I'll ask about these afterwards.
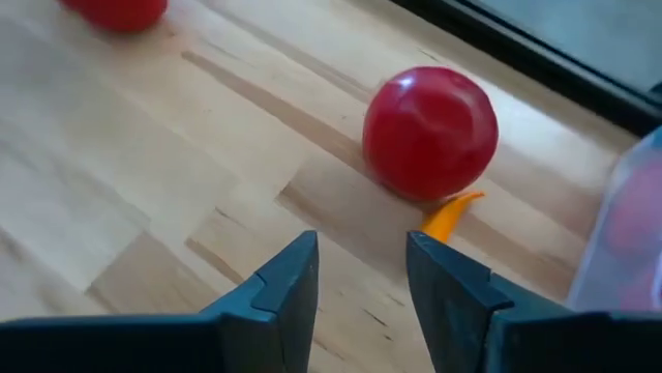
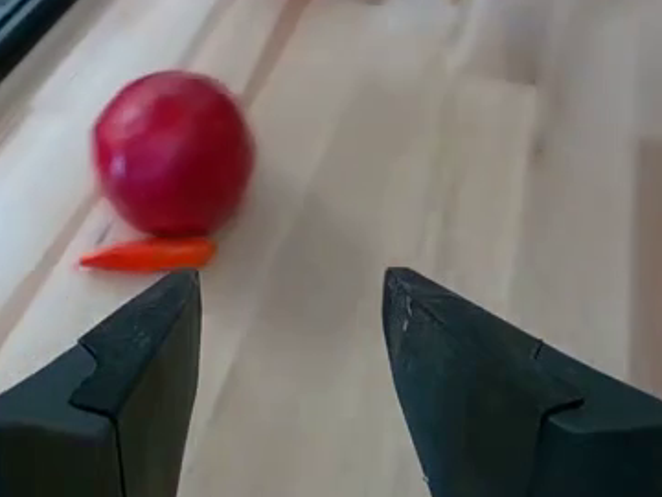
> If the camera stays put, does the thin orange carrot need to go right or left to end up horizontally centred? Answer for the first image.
Left
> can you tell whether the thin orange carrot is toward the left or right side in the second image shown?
Left
